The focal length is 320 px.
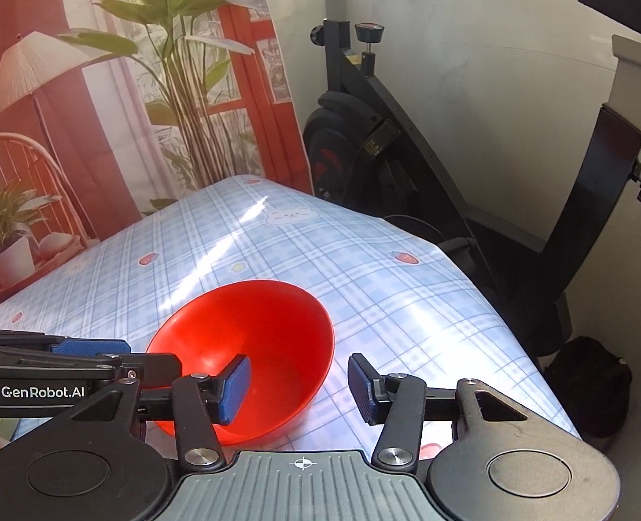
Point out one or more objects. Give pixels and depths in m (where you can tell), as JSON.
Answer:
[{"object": "exercise bike", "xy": [402, 160], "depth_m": 0.615}, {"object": "red bowl", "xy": [253, 350]}, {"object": "blue checked tablecloth", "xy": [379, 293], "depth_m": 0.265}]

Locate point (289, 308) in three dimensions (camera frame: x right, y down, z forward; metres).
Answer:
(-0.018, 0.027, 0.188)

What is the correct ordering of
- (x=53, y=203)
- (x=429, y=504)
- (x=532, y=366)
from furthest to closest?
(x=53, y=203), (x=532, y=366), (x=429, y=504)

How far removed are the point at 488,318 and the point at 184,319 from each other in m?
0.23

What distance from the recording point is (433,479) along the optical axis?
4.7 cm

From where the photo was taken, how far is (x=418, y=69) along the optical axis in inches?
30.82

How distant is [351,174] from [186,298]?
534mm

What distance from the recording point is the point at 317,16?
0.83 m

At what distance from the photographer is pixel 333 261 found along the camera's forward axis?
311mm

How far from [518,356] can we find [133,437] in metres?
0.23

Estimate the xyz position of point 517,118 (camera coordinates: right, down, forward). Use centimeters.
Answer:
(44.9, -32.6, 59.8)

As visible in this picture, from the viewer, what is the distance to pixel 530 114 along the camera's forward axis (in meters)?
0.56

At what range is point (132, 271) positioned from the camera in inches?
14.41

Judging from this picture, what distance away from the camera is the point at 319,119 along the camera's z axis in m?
0.78

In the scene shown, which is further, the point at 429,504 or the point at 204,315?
the point at 204,315

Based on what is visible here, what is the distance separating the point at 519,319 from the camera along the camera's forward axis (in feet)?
1.53

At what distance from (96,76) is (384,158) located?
0.60 meters

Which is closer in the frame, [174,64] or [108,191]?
[174,64]
